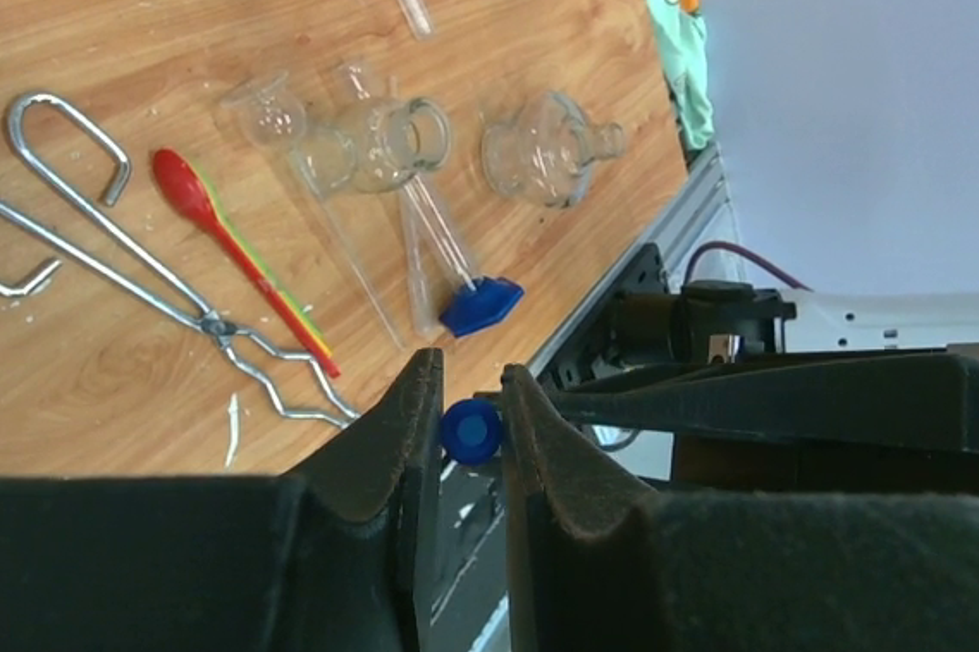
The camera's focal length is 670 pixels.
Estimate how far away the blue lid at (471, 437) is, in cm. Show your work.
True span ≈ 1.2 cm
Edges: (471, 399), (471, 465)
Span in pixels = 465 - 399 = 66 px
Depth = focal length × true span / span in pixels = 670 × 1.2 / 66 = 12.2 cm
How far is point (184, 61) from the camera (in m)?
0.303
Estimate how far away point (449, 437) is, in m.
0.125
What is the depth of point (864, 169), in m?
0.717
